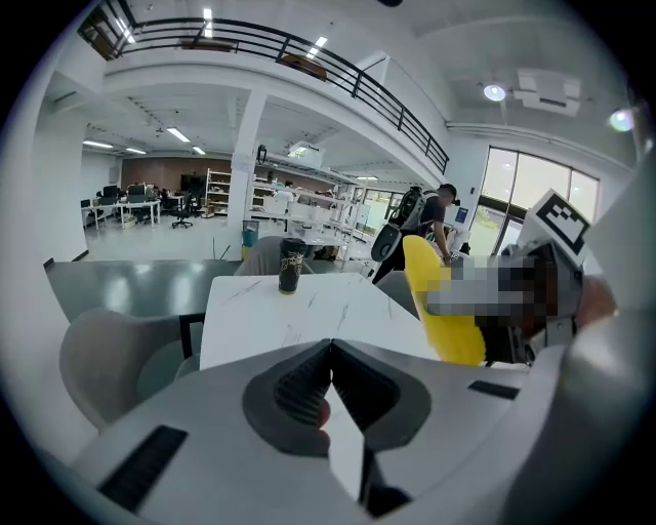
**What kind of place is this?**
It is a bright, open office or workshop space with a railed upper level.

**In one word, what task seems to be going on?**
Grasping

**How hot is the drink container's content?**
I can't tell its temperature from the photo.

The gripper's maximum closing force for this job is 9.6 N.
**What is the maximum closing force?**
The maximum closing force is 9.6 N.

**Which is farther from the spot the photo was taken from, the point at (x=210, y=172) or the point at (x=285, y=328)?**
The point at (x=210, y=172).

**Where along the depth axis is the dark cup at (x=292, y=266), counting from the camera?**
0.47 m.

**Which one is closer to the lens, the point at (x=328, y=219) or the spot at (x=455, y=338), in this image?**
The spot at (x=455, y=338).

